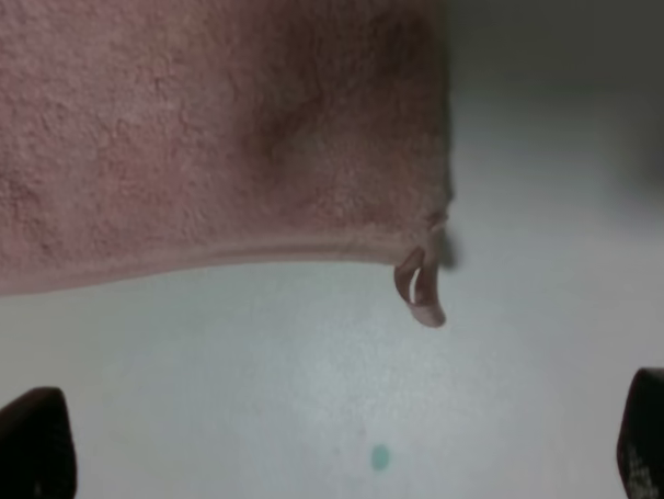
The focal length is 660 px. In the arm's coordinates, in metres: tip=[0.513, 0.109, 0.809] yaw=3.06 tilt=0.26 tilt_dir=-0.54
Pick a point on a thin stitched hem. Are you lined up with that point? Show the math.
Thin stitched hem: pixel (182, 258)
Where the gripper would land: (382, 314)
Offset right in the picture ≈ -0.057 m
Offset up in the picture ≈ 0.012 m
Picture right, in the arm's axes = (cos(yaw), sin(yaw)) = (cos(3.06), sin(3.06)) = (-0.997, 0.082)
Picture up, in the arm's axes = (-sin(yaw), cos(yaw)) = (-0.082, -0.997)
Move = offset right × picture right + offset up × picture up = -0.057 × (-0.997, 0.082) + 0.012 × (-0.082, -0.997) = (0.056, -0.017) m
Goal = tip + move = (0.513, 0.109) + (0.056, -0.017) = (0.569, 0.092) m
Length of the move = √(0.056² + (-0.017)²) = 0.059 m
Lined up (within 0.02 m)? 0.059 ≥ 0.02, so no
